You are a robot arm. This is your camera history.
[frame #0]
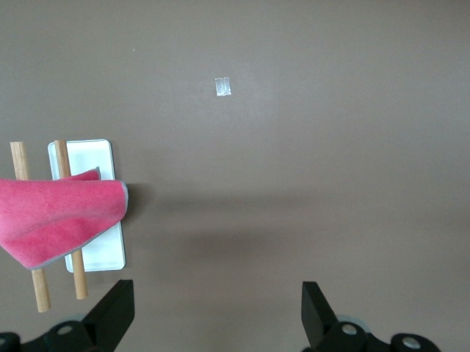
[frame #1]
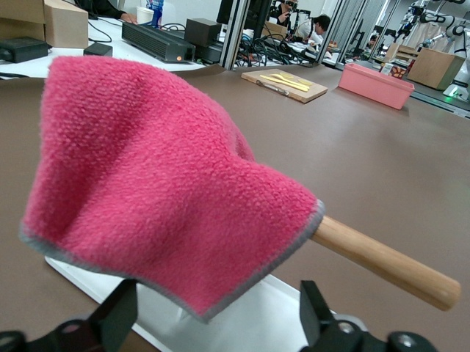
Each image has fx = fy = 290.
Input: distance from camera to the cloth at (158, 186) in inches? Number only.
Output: 4.9
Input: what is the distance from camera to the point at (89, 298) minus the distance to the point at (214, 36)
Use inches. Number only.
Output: -31.4
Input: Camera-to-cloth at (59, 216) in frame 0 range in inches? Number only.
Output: 15.1
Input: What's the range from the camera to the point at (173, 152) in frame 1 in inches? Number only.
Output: 5.0
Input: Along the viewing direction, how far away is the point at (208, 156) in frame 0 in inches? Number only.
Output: 20.0
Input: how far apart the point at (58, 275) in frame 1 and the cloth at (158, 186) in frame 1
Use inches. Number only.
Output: 6.2
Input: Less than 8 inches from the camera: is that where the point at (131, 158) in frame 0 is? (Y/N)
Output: N
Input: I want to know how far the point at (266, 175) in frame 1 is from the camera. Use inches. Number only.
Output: 5.1
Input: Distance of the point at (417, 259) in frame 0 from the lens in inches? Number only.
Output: 21.5
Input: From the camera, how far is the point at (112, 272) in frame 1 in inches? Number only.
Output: 5.1
